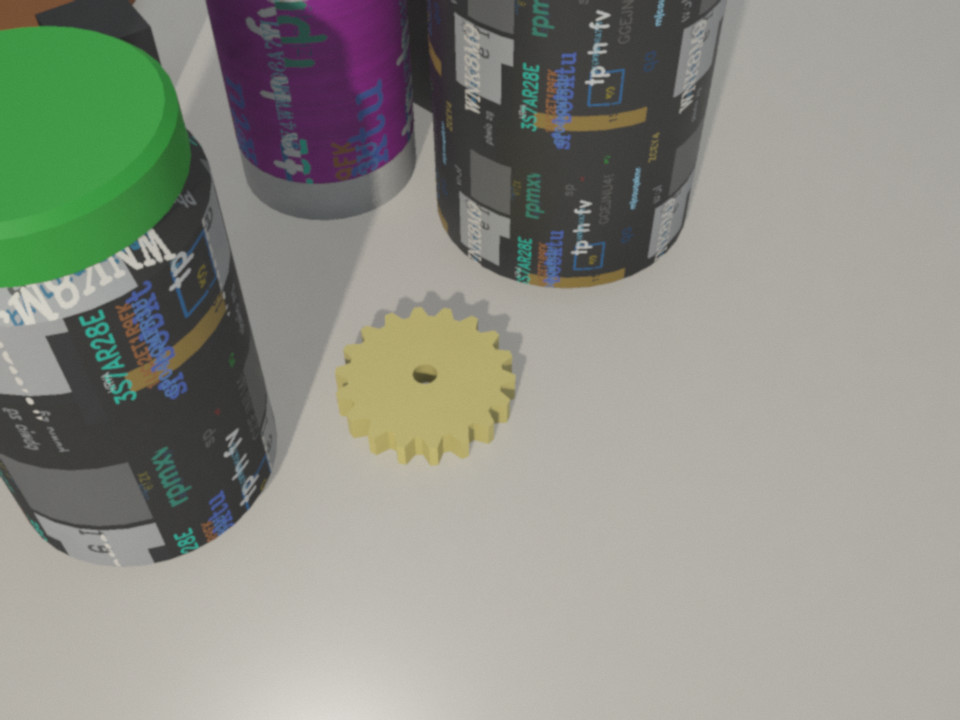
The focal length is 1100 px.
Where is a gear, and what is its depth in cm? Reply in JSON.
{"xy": [435, 407], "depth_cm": 28.6}
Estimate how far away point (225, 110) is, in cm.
37.6
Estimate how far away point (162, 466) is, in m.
0.235
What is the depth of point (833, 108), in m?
0.375
